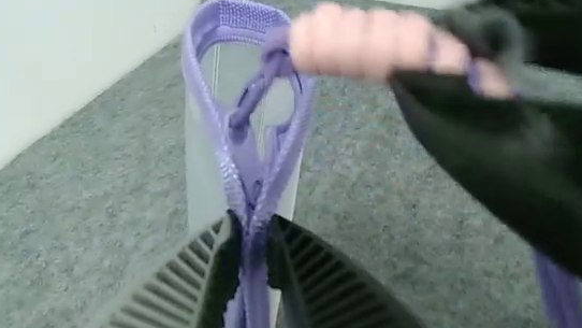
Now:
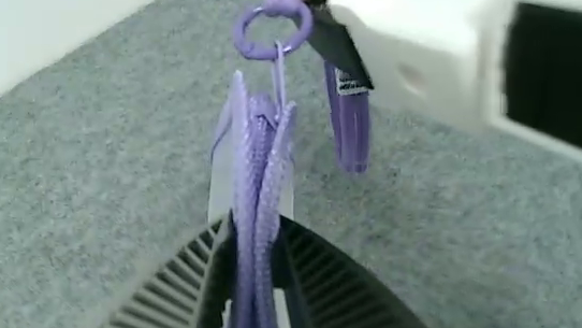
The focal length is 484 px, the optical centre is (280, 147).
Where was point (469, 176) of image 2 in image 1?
hidden
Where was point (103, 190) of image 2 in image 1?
[105, 257]
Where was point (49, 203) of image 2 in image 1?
[50, 276]
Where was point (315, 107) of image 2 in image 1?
[320, 144]
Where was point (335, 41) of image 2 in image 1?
moved
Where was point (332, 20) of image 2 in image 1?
moved
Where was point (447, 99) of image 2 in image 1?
moved
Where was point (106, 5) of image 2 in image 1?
[101, 67]
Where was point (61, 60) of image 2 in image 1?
[59, 127]
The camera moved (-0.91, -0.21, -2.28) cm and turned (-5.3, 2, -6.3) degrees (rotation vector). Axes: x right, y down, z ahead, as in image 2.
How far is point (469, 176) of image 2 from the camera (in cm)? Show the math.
In image 1: hidden, so can't triangulate
Estimated depth ~ 40.0 cm
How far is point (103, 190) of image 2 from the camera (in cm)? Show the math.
In image 1: (105, 257)
Lens distortion: small
With the camera's turn undone = (105, 257) rotated by (5.3, -2, 6.3) degrees = (80, 191)
Parallax in x = 80 - 103 = -23 px
Pixels from centre = 80 - 280 = -200 px
Depth = (focal length * move right - pixels from centre * move ahead) / parallax = (484 * (-0.91) - (-200) * (-2.28)) / (-23) = (-440.44 - 456) / (-23) = -896.44 / (-23) = 39.0 cm
